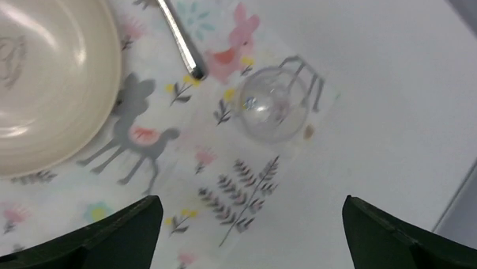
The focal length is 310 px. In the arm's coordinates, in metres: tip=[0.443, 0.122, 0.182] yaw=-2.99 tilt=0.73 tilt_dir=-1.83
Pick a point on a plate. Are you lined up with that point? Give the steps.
Plate: at (47, 65)
Spot straight below the gripper: (194, 146)
Gap right in the picture ≈ -0.121 m
Gap up in the picture ≈ 0.078 m
Picture right, in the arm's axes = (cos(yaw), sin(yaw)) = (cos(-2.99), sin(-2.99)) = (-0.989, -0.151)
Picture up, in the arm's axes = (-sin(yaw), cos(yaw)) = (0.151, -0.989)
Move = gap right × picture right + gap up × picture up = -0.121 × (-0.989, -0.151) + 0.078 × (0.151, -0.989) = (0.131, -0.059) m
Goal = tip + move = (0.443, 0.122) + (0.131, -0.059) = (0.574, 0.063) m
Length of the move = √(0.131² + (-0.059)²) = 0.144 m
Lined up (within 0.02 m)? 0.144 ≥ 0.02, so no
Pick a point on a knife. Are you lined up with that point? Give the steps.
Knife: at (175, 30)
Spot straight below the gripper: (194, 146)
Gap right in the picture ≈ -0.011 m
Gap up in the picture ≈ 0.111 m
Picture right, in the arm's axes = (cos(yaw), sin(yaw)) = (cos(-2.99), sin(-2.99)) = (-0.989, -0.151)
Picture up, in the arm's axes = (-sin(yaw), cos(yaw)) = (0.151, -0.989)
Move = gap right × picture right + gap up × picture up = -0.011 × (-0.989, -0.151) + 0.111 × (0.151, -0.989) = (0.028, -0.108) m
Goal = tip + move = (0.443, 0.122) + (0.028, -0.108) = (0.471, 0.014) m
Length of the move = √(0.028² + (-0.108)²) = 0.112 m
Lined up (within 0.02 m)? 0.112 ≥ 0.02, so no
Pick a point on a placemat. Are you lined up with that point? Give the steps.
Placemat: at (237, 190)
Spot straight below the gripper: (194, 146)
Gap right in the picture ≈ 0.045 m
Gap up in the picture ≈ -0.051 m
Picture right, in the arm's axes = (cos(yaw), sin(yaw)) = (cos(-2.99), sin(-2.99)) = (-0.989, -0.151)
Picture up, in the arm's axes = (-sin(yaw), cos(yaw)) = (0.151, -0.989)
Move = gap right × picture right + gap up × picture up = 0.045 × (-0.989, -0.151) + (-0.051) × (0.151, -0.989) = (-0.052, 0.044) m
Goal = tip + move = (0.443, 0.122) + (-0.052, 0.044) = (0.391, 0.166) m
Length of the move = √((-0.052)² + 0.044²) = 0.068 m
Lined up (within 0.02 m)? 0.068 ≥ 0.02, so no
